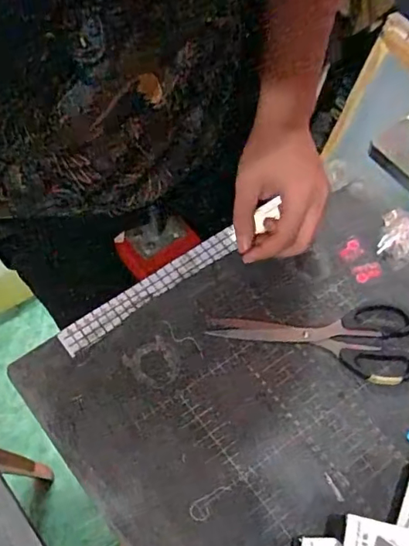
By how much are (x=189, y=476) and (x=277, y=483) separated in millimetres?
80

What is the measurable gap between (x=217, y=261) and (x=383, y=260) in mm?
178

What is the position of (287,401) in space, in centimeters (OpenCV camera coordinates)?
(7.9, 12.4, 48.7)

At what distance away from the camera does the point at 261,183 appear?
1.703ft

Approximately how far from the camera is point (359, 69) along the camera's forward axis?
1520 millimetres

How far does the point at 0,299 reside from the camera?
1459 millimetres

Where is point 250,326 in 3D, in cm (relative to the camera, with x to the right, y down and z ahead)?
(4.7, 5.8, 53.7)

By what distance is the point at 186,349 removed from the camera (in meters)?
0.52

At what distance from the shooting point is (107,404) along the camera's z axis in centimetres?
48.0

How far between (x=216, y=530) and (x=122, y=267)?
1.065 feet

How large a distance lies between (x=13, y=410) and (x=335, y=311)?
1.03 m

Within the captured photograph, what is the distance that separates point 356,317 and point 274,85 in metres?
0.23

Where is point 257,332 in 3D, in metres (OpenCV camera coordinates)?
(0.054, 0.063, 0.533)

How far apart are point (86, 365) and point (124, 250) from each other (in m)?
0.17

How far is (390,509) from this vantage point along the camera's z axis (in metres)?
0.43

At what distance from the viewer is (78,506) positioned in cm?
116.1

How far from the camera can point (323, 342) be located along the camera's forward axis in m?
0.52

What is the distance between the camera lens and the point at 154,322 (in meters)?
0.53
